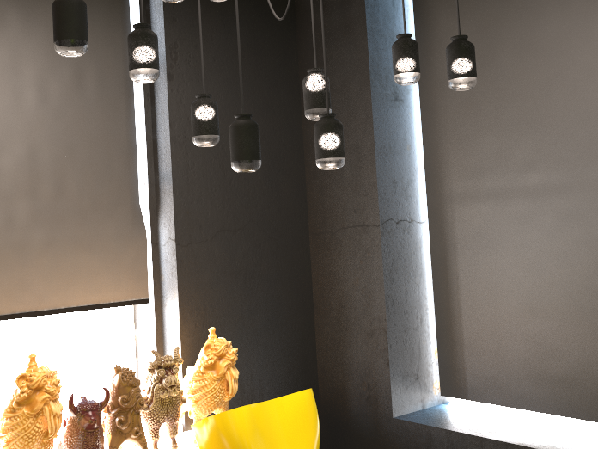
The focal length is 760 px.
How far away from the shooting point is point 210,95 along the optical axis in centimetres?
335

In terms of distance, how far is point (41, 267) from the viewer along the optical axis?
434 cm

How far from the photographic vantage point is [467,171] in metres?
4.89

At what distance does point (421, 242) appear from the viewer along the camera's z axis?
5.15 metres

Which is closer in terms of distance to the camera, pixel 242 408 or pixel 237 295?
pixel 242 408

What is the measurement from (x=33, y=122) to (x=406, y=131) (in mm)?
2399

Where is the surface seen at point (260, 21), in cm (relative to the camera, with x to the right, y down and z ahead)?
(-26, -141, 520)

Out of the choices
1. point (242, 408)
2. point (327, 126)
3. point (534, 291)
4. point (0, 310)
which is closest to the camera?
point (327, 126)

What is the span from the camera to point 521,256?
463cm

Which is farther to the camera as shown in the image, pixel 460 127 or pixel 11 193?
pixel 460 127

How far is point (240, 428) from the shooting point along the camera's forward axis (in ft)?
11.8

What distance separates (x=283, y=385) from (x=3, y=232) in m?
2.13

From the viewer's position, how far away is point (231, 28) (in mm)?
5039

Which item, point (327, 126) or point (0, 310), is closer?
point (327, 126)

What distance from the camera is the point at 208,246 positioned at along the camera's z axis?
4846 millimetres

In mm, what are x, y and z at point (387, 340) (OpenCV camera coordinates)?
(552, 727, 4896)

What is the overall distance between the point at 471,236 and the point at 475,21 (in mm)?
1347

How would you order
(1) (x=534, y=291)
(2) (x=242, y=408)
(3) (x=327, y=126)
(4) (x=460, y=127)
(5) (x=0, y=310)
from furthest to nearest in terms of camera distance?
(4) (x=460, y=127)
(1) (x=534, y=291)
(5) (x=0, y=310)
(2) (x=242, y=408)
(3) (x=327, y=126)

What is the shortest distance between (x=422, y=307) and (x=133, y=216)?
6.50ft

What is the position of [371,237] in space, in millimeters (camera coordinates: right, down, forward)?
(465, 84, 4955)

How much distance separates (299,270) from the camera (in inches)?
210

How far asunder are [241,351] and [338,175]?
133 centimetres

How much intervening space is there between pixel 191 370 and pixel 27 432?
1027 mm
